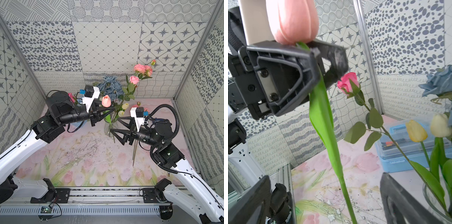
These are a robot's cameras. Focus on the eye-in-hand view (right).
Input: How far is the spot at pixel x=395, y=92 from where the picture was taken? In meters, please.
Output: 0.807 m
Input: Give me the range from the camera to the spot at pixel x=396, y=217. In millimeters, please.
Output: 85 mm
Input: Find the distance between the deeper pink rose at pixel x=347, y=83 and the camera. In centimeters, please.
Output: 31.9 cm
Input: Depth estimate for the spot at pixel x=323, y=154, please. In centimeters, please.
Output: 76.2 cm
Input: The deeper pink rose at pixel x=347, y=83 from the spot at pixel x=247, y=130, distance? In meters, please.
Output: 0.620 m
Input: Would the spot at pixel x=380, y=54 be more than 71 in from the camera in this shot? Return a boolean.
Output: False
